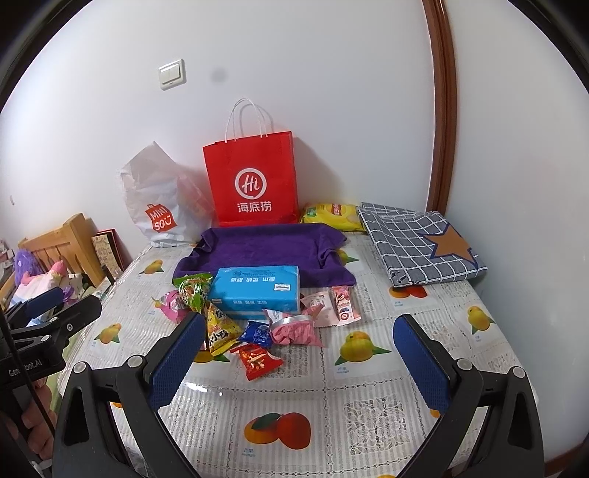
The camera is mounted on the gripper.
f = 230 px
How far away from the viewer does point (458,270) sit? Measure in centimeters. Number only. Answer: 40.7
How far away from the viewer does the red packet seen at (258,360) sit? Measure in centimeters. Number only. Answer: 28.4
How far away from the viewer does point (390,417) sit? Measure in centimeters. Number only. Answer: 21.5
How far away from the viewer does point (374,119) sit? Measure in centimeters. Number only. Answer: 54.8
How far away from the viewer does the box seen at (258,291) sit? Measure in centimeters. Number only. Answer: 36.3
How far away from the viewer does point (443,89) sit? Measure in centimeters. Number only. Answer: 43.3
